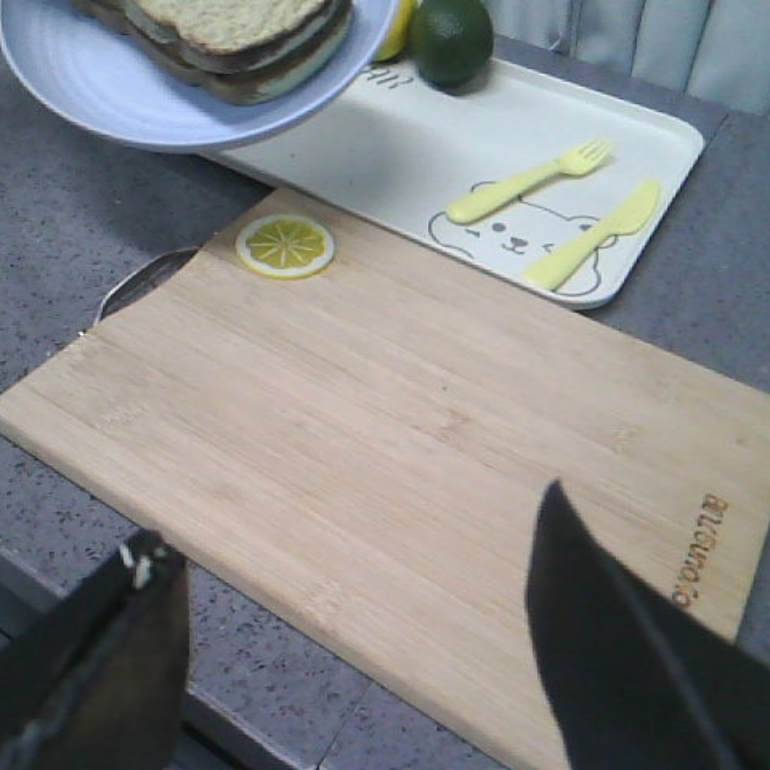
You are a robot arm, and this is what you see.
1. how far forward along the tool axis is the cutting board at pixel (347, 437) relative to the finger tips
24.1 cm
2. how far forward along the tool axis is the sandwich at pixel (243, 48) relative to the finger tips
35.7 cm
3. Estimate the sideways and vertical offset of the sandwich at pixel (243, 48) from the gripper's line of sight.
left by 5.6 cm and up by 8.1 cm
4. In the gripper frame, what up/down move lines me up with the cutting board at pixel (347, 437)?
down by 9.2 cm
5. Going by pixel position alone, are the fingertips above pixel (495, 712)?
yes
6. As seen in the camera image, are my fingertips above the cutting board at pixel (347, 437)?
no
